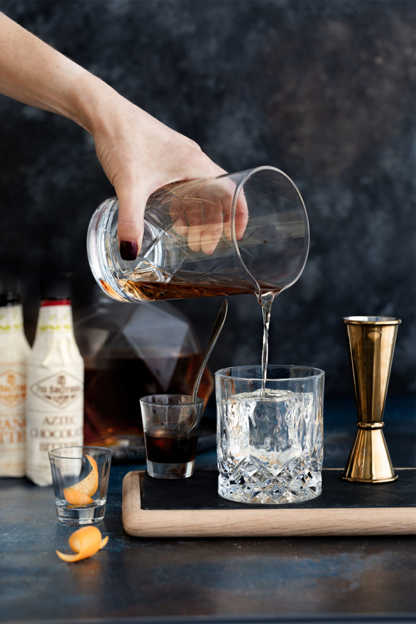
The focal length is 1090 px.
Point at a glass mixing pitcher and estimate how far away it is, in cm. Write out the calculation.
Pixel: (207, 240)
Edge pixels: (89, 262), (306, 221)
Span in pixels = √((306 - 89)² + (262 - 221)²) = 221 px
True span ≈ 15.6 cm
Depth = focal length × true span / span in pixels = 1090 × 15.6 / 221 = 76.9 cm
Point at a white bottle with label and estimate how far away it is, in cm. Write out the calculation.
Pixel: (54, 383)
Edge pixels: (47, 484), (60, 280)
Span in pixels = √((60 - 47)² + (484 - 280)²) = 204 px
True span ≈ 15.9 cm
Depth = focal length × true span / span in pixels = 1090 × 15.9 / 204 = 85.0 cm
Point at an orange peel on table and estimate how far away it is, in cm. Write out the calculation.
Pixel: (84, 544)
Edge pixels: (60, 559), (100, 533)
Span in pixels = √((100 - 60)² + (559 - 533)²) = 48 px
True span ≈ 3.0 cm
Depth = focal length × true span / span in pixels = 1090 × 3.0 / 48 = 68.1 cm
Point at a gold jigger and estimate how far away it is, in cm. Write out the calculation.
Pixel: (370, 395)
Edge pixels: (369, 482), (371, 316)
Span in pixels = √((371 - 369)² + (482 - 316)²) = 166 px
True span ≈ 12.0 cm
Depth = focal length × true span / span in pixels = 1090 × 12.0 / 166 = 78.8 cm
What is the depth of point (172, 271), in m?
0.769
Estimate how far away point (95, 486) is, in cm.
75.1
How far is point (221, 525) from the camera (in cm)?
70.9
